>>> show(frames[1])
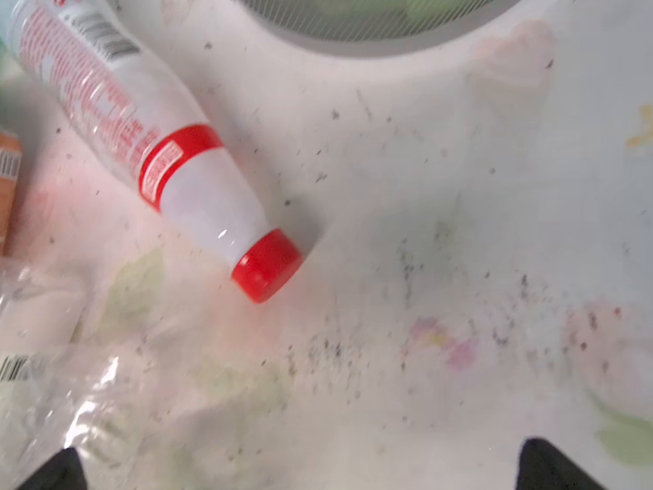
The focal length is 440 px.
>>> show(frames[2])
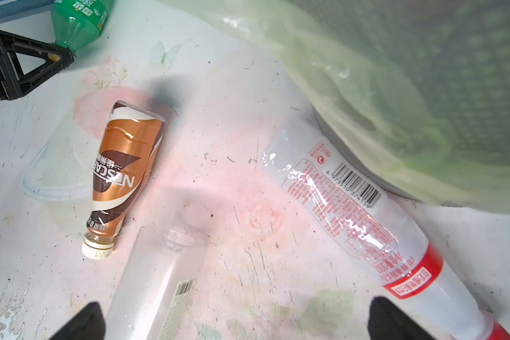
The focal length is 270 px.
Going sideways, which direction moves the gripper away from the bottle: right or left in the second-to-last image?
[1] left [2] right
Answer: [2]
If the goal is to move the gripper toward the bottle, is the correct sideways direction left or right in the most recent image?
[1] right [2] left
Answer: [2]
